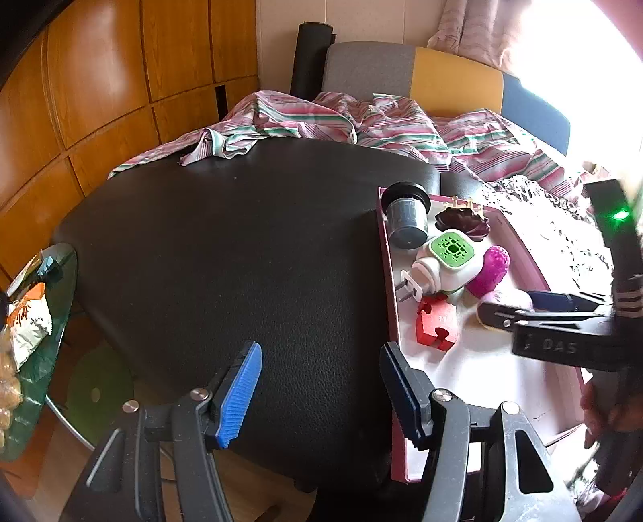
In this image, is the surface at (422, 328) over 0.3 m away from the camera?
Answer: No
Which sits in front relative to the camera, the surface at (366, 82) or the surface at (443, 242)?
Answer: The surface at (443, 242)
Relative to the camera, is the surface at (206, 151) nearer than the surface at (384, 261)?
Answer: No
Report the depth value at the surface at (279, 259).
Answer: 0.247 m
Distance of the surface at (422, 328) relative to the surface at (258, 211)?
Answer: 0.243 m
